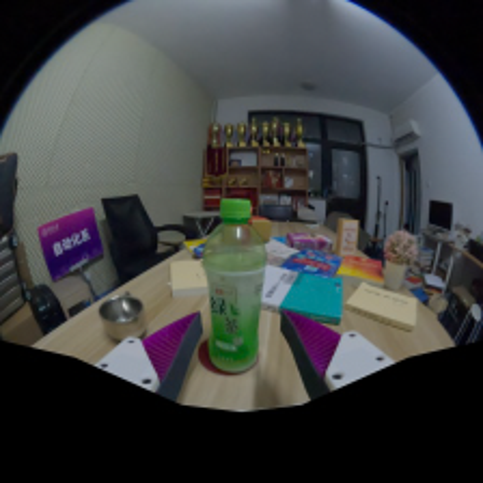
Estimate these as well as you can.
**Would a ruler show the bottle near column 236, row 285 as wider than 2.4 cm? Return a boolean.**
true

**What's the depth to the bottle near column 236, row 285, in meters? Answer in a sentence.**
In this image, the depth of the bottle near column 236, row 285 is roughly 0.155 m.

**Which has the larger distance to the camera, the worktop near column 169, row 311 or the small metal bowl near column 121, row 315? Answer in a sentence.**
Between the worktop near column 169, row 311 and the small metal bowl near column 121, row 315, the one lying at greater depth is the worktop.

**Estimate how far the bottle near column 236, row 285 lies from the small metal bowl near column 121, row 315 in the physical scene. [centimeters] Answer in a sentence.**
The distance of the small metal bowl near column 121, row 315 from the bottle near column 236, row 285 is about 23.3 cm.

